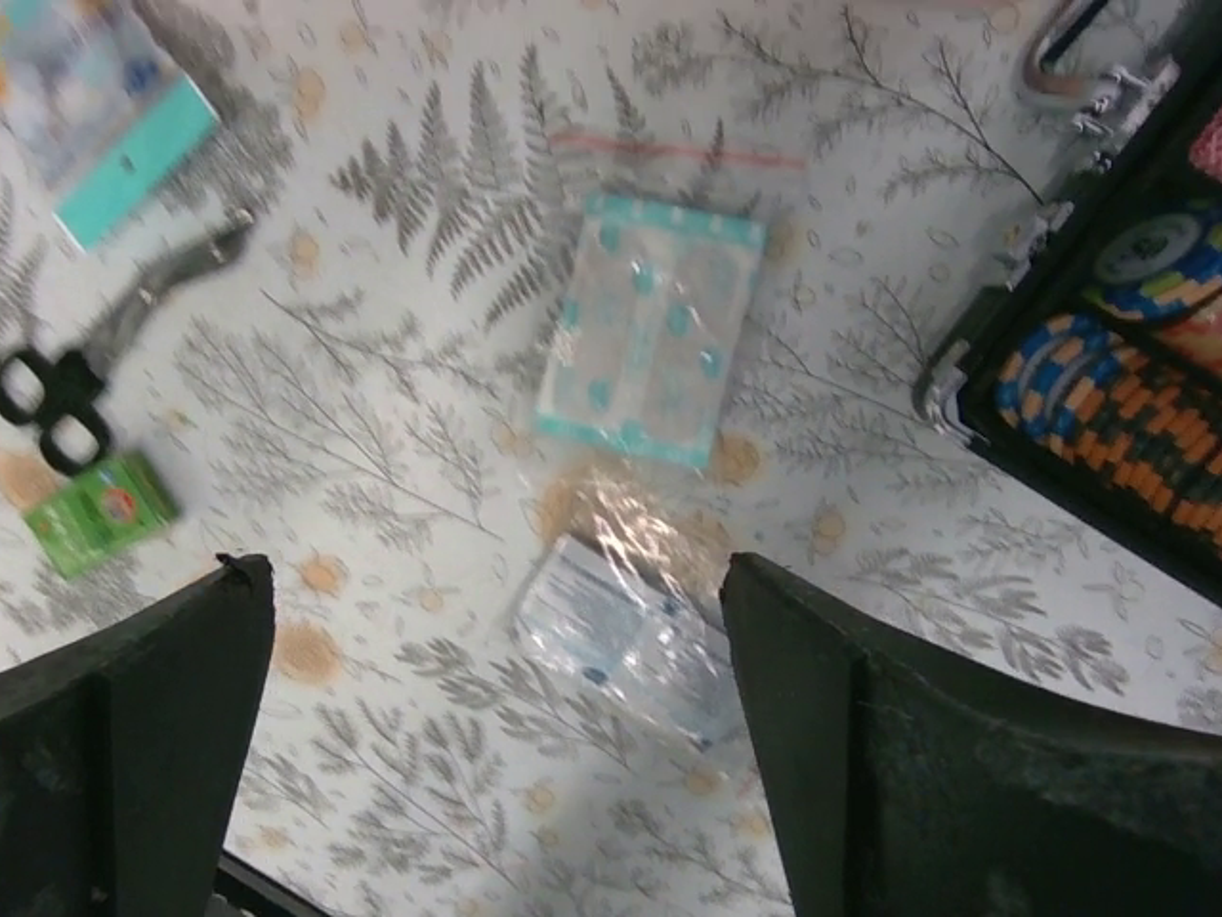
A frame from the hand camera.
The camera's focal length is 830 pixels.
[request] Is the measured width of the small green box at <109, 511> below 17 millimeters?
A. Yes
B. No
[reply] B
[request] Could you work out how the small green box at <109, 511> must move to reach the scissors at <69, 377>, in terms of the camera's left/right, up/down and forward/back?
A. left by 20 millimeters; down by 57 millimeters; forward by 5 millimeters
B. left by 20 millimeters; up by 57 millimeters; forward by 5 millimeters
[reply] B
